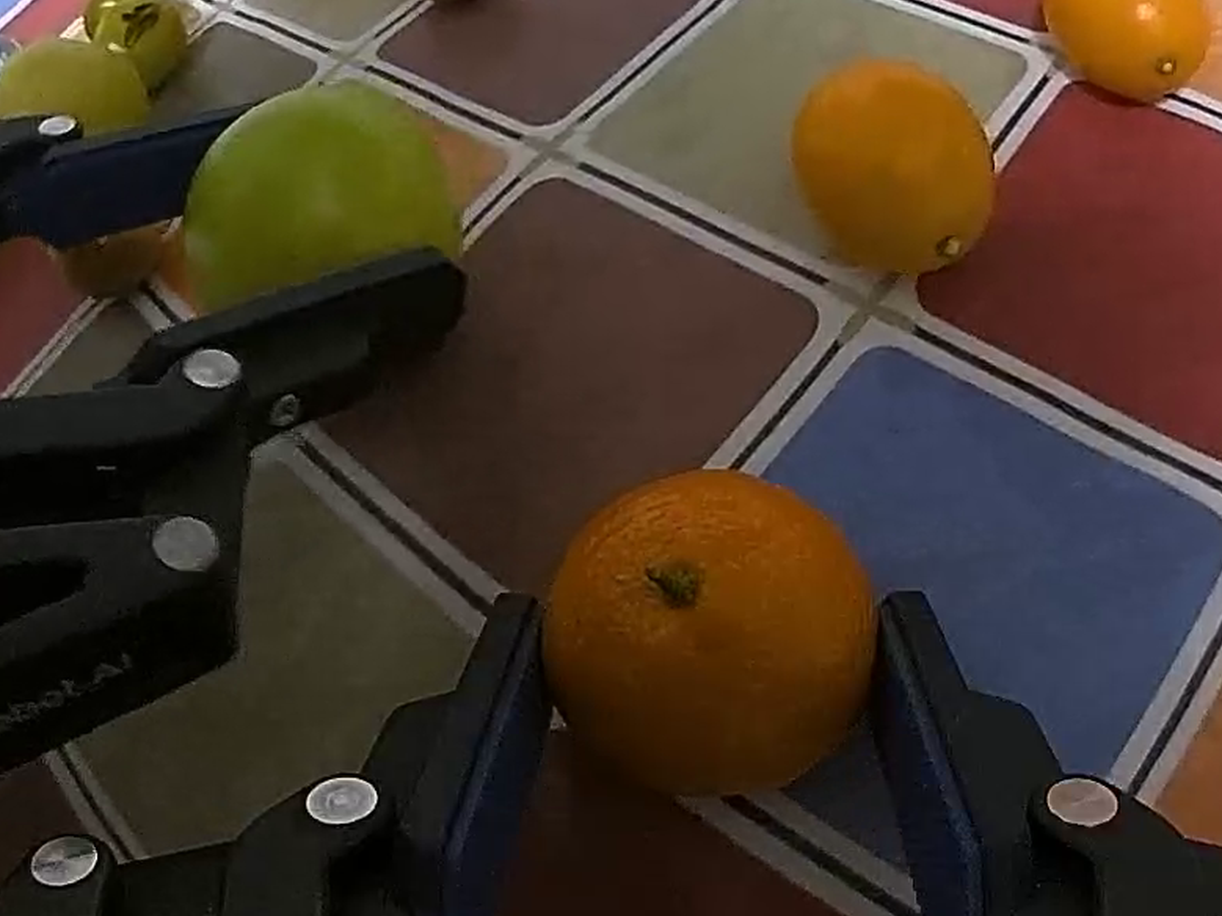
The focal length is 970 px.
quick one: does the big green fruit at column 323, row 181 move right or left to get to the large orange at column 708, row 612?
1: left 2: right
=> 2
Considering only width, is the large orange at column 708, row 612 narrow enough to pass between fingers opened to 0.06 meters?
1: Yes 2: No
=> 1
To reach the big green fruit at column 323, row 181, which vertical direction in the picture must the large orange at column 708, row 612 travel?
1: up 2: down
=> 1
